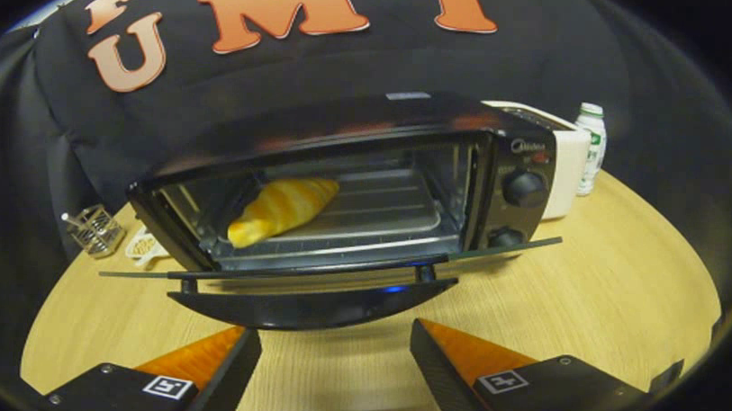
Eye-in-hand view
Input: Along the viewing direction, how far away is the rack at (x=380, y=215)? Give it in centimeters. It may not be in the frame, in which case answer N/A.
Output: 35.7
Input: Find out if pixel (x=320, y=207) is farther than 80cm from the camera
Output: No
